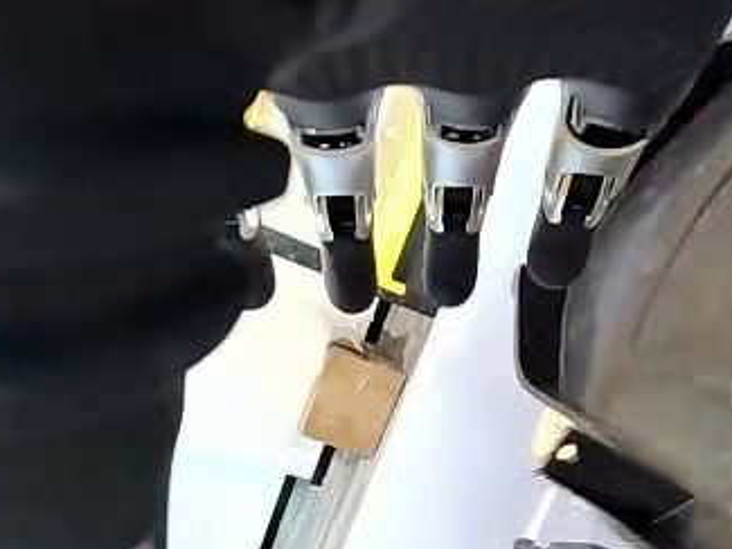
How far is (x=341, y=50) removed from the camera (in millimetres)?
70

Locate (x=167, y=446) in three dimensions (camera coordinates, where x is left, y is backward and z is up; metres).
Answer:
(0.017, -0.060, -0.015)

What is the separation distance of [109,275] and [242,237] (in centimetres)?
1.6

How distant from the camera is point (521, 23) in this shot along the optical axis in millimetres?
73

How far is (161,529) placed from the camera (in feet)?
0.204

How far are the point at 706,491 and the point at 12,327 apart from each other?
0.424ft

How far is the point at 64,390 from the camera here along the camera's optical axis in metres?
0.051

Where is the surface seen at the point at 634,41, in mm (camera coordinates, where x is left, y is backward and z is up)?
(-28, -80, 24)

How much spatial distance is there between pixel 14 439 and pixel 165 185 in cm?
2.1

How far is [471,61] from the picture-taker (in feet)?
0.254

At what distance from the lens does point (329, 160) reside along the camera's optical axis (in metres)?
0.144

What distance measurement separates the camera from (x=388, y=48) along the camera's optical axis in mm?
72

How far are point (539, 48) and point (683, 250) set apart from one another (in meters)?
0.089

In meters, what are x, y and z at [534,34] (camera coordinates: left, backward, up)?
(-0.017, -0.075, 0.023)

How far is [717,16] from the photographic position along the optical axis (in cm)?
7.9

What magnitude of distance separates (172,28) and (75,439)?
0.096 feet

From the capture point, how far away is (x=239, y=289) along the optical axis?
0.064 m
